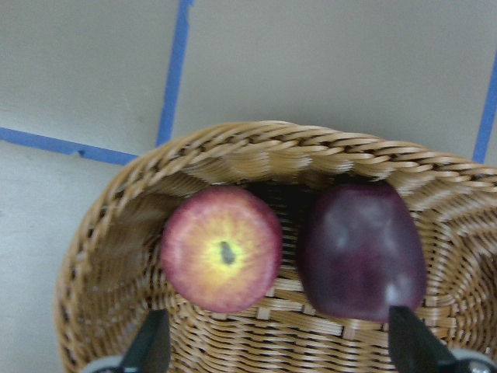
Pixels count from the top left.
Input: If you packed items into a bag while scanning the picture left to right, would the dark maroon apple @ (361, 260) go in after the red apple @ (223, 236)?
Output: yes
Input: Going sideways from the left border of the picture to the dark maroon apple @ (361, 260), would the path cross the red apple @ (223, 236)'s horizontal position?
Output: yes
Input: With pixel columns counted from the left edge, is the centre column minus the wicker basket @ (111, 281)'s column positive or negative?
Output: positive
